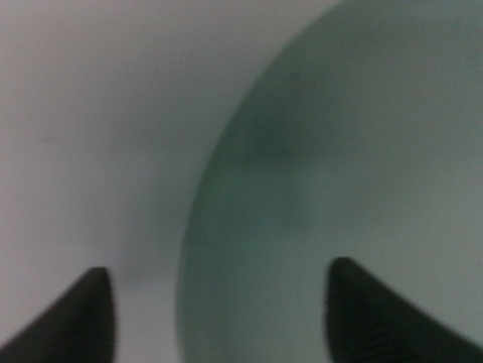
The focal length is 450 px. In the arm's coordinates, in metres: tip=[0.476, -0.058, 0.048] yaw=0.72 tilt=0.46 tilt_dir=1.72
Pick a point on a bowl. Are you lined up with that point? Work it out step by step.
Bowl: pixel (370, 160)
Spot straight below the gripper: (211, 280)
Offset right in the image ≈ 0.057 m
Offset up in the image ≈ 0.034 m
Image right, in the arm's axes = (cos(yaw), sin(yaw)) = (cos(0.72), sin(0.72)) = (0.752, 0.659)
Image up, in the arm's axes = (-sin(yaw), cos(yaw)) = (-0.659, 0.752)
Move = offset right × image right + offset up × image up = 0.057 × (0.752, 0.659) + 0.034 × (-0.659, 0.752) = (0.020, 0.063) m
Target = tip + move = (0.476, -0.058) + (0.020, 0.063) = (0.496, 0.005) m
Length of the move = √(0.020² + 0.063²) = 0.066 m
Lined up (within 0.02 m)? 0.066 ≥ 0.02, so no
